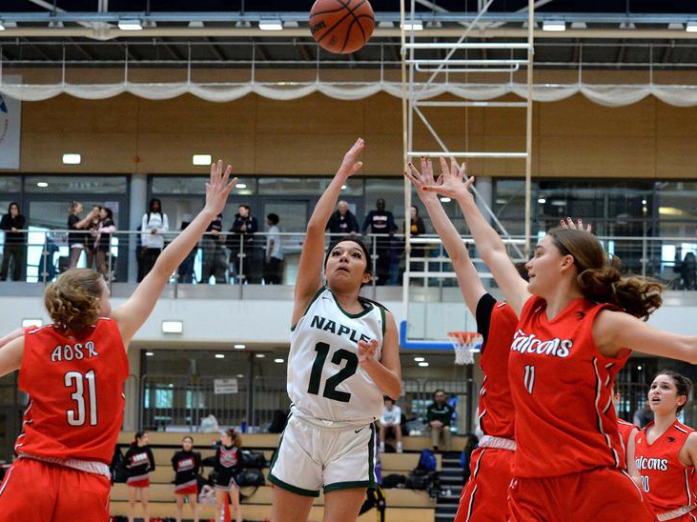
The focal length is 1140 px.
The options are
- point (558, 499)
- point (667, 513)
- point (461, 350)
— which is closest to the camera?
point (558, 499)

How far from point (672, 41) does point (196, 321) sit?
1055cm

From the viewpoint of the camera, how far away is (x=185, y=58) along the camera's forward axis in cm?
2436

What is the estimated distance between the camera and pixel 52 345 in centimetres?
452

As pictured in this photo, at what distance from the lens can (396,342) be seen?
19.6 ft

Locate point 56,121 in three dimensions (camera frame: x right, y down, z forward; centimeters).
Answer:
(-644, -308, 2513)

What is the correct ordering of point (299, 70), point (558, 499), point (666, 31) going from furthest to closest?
point (299, 70) → point (666, 31) → point (558, 499)

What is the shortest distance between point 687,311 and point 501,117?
604cm

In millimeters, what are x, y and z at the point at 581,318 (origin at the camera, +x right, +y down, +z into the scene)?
(890, 221, 4377)

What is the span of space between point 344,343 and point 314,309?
10.1 inches

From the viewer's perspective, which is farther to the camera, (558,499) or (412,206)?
(412,206)

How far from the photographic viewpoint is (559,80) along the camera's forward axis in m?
24.1

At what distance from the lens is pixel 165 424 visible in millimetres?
23351

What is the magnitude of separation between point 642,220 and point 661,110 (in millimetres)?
2408

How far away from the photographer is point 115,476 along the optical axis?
20.8 m

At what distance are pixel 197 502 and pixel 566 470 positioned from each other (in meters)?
16.9

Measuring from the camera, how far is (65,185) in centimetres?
2512

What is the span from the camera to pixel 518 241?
18.4 m

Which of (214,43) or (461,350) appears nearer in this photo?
(461,350)

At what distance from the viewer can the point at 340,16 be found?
11.0 meters

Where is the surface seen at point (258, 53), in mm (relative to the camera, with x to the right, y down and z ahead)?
(-1874, -4335, 23844)

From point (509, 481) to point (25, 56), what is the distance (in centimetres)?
2107

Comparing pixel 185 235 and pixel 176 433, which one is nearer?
pixel 185 235
